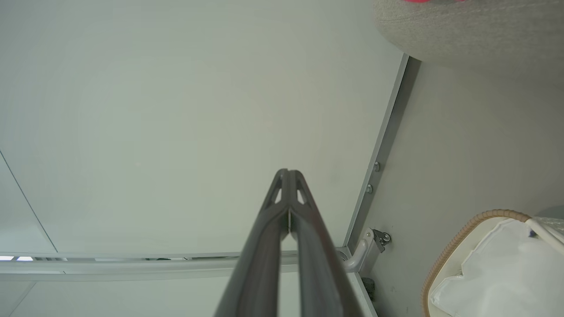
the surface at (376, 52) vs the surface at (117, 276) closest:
surface at (376, 52)
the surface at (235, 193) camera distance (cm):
74
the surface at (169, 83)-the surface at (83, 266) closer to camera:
surface at (169, 83)
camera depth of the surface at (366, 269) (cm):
87
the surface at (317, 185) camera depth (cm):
77
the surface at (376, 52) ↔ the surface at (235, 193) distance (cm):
60
